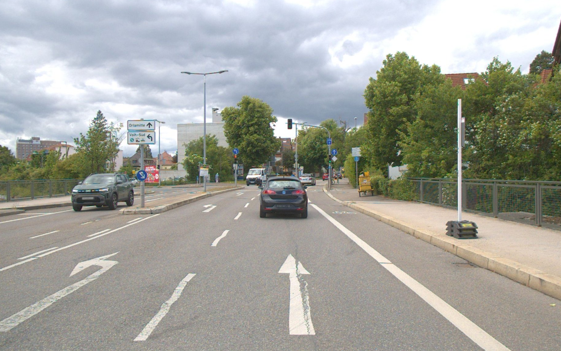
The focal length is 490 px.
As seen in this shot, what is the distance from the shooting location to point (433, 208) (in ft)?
63.1

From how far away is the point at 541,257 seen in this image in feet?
27.2

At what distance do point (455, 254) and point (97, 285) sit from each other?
684cm

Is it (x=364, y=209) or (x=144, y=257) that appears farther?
(x=364, y=209)

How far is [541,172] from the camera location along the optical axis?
19.8 meters

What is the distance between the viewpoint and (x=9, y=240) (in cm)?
1270

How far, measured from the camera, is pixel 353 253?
992cm

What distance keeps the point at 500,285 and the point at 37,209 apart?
75.3 ft

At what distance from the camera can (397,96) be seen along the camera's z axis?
1084 inches

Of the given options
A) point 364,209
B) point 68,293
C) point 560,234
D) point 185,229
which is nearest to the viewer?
point 68,293

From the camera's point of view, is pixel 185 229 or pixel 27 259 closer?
pixel 27 259

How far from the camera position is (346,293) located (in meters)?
6.68

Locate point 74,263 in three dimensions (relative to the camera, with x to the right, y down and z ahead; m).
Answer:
(-3.55, 1.45, 8.57)

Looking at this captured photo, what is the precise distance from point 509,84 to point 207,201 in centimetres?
1626

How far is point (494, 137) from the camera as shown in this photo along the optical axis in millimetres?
21272

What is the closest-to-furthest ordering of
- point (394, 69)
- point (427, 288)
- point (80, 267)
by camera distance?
point (427, 288), point (80, 267), point (394, 69)

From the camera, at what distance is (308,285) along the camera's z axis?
705cm

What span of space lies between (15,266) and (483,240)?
30.0 ft

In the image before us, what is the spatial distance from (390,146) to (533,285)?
2203 cm

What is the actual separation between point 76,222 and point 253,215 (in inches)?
248

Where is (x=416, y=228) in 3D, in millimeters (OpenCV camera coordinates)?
(3655, 1347, 13255)

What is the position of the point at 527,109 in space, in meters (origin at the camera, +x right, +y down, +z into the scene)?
(9.78, -2.51, 19.48)

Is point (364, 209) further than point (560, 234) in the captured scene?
Yes
